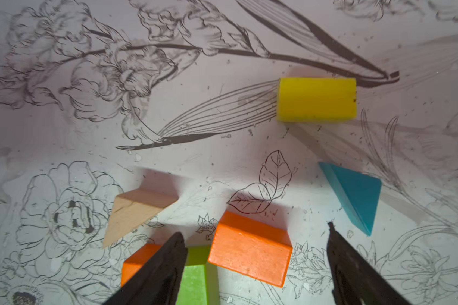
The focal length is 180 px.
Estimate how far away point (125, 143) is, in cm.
17.9
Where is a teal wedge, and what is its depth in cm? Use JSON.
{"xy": [354, 194], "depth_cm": 14.0}
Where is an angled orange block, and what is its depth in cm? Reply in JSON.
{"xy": [250, 254], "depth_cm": 13.9}
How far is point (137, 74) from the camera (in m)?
0.183
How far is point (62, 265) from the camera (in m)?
0.173
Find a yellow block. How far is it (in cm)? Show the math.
Position in the image: (317, 99)
Edge pixels: (276, 100), (356, 100)
Span in pixels = 356 - 276 = 80 px
True span ≈ 6.2 cm
Depth = focal length · true span / span in pixels = 180 · 6.2 / 80 = 13.9 cm
